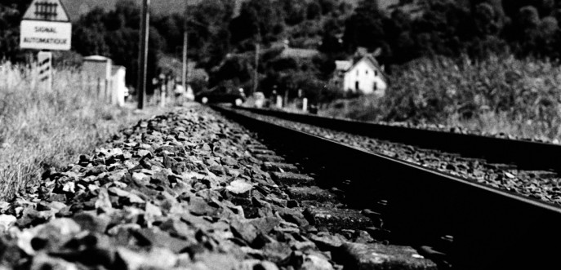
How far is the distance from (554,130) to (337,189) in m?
9.17

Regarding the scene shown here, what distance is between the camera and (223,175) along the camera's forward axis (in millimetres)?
4359

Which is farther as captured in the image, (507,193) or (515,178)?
(515,178)

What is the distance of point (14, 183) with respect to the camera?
407 centimetres

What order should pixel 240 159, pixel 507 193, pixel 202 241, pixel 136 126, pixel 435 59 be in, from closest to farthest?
pixel 202 241 → pixel 507 193 → pixel 240 159 → pixel 136 126 → pixel 435 59

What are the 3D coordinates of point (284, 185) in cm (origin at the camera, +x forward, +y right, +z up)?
(463, 3, -39)

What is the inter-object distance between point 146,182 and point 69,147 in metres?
3.34

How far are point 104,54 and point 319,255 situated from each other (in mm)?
81033

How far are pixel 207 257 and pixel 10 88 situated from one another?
7.94 meters

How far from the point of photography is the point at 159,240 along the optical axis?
1.87 meters

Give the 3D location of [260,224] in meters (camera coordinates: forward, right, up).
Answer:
(2.83, -0.09, -0.42)

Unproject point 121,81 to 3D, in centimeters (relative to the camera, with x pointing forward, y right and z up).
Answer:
(2475, -652, 217)

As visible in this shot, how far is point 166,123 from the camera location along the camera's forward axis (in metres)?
8.88

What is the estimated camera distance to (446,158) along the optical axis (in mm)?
7938

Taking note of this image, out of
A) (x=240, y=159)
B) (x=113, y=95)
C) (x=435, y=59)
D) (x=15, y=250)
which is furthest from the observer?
(x=113, y=95)

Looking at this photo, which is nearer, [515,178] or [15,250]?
[15,250]

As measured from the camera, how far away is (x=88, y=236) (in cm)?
174

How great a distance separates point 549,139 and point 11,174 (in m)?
10.5

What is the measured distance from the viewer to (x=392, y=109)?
18438 mm

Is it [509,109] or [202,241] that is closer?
[202,241]

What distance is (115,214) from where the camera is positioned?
217 centimetres

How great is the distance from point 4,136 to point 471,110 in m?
11.6

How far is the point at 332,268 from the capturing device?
8.11ft
